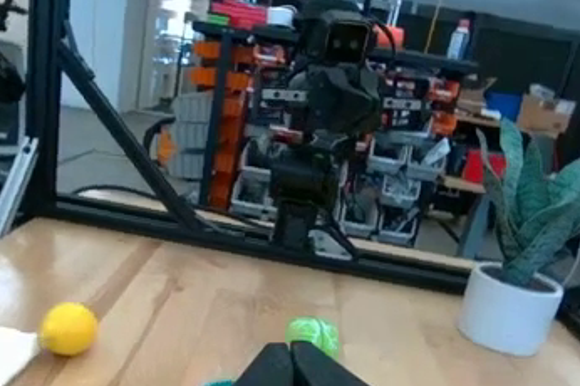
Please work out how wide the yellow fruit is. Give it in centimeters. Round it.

Approx. 4 centimeters

